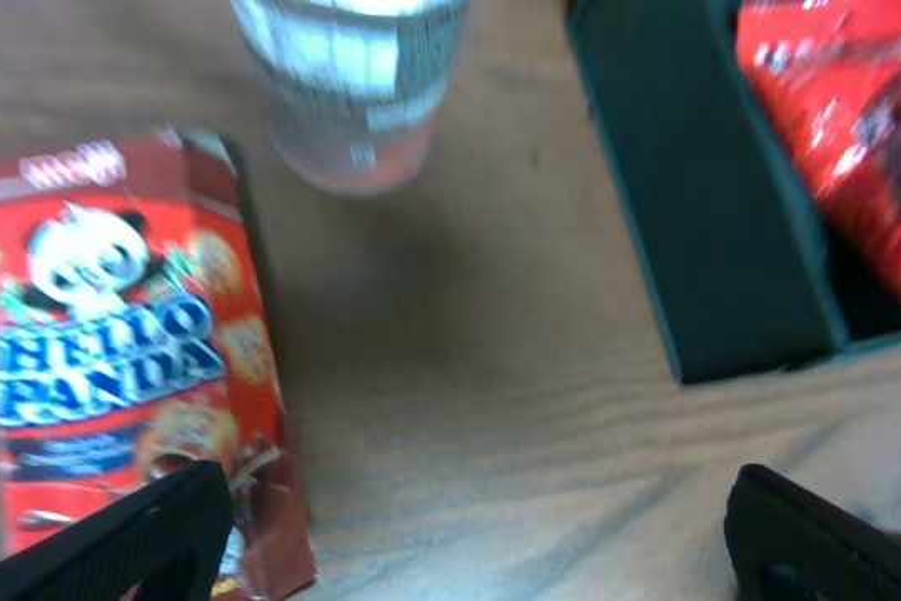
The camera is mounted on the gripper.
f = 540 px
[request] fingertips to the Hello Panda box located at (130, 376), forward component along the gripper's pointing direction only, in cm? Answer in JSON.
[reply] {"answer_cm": 5.0}
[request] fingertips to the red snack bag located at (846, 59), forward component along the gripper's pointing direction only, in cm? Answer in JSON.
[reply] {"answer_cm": 20.5}
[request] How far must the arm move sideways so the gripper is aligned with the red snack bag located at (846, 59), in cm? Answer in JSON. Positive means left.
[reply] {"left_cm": -17.6}
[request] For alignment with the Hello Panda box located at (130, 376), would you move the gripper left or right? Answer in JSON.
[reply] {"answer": "left"}
